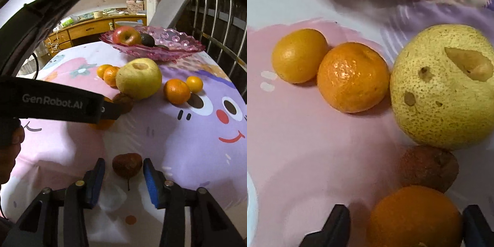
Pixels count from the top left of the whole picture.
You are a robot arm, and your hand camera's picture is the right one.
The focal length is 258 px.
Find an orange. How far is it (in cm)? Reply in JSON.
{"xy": [415, 231], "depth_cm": 10.0}
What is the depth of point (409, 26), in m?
0.20
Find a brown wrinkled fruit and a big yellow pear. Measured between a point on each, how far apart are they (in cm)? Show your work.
Brown wrinkled fruit: at (429, 168), depth ≈ 12.7 cm
Big yellow pear: at (448, 86), depth ≈ 11.1 cm
Offset across the image ≈ 3.8 cm
Depth offset = 12.7 - 11.1 = 1.6 cm
Total distance = √(offset across the image² + depth offset²) = √(3.8² + 1.6²) = 4.1 cm
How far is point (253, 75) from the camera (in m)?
0.14
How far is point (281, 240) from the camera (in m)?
0.11
